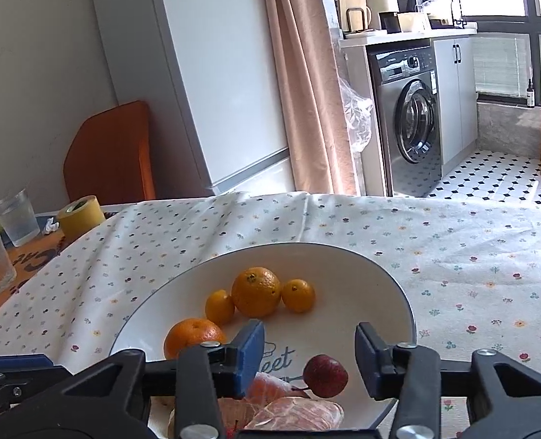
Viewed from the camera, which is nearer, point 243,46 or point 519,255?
point 519,255

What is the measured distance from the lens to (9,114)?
1049mm

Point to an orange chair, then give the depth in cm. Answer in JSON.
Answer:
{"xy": [111, 152], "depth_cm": 113.9}

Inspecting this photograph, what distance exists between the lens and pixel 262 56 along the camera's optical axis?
3.593 feet

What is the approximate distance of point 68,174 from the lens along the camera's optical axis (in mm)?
1236

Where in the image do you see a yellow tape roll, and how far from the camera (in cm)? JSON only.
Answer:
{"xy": [79, 215], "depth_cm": 53.7}

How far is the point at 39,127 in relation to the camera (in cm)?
114.4

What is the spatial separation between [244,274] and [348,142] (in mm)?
1107

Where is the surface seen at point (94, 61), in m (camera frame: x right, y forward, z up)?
(-0.699, 1.223, 0.618)

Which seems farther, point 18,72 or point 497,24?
point 497,24

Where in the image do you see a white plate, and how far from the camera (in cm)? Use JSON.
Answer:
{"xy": [376, 280], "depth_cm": 24.3}

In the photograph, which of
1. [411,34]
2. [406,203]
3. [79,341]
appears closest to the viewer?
[79,341]

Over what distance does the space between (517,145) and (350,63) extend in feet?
5.21

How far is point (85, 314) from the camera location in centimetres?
32.8

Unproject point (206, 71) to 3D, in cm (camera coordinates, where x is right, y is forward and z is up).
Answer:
(-18.8, 98.4, 42.4)

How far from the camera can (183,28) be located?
2.947 feet

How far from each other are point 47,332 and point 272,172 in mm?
946

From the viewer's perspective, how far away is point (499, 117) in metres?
2.18

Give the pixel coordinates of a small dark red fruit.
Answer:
(326, 376)

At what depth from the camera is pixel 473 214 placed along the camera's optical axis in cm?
34.9

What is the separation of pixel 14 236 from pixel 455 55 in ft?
7.72
